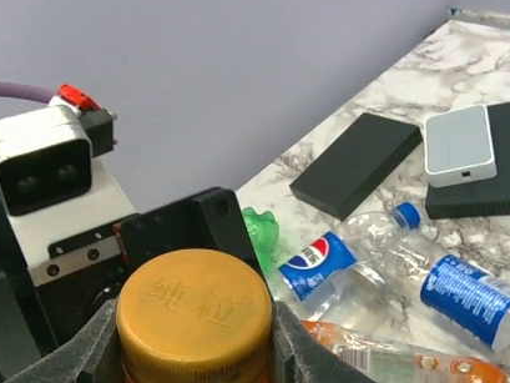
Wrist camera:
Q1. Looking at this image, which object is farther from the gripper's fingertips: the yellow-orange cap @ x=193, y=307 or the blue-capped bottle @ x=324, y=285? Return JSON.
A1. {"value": "blue-capped bottle"}

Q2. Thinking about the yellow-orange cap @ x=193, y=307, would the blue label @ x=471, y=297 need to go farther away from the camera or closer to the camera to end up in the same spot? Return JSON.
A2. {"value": "closer"}

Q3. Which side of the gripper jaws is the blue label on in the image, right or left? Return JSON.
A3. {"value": "right"}

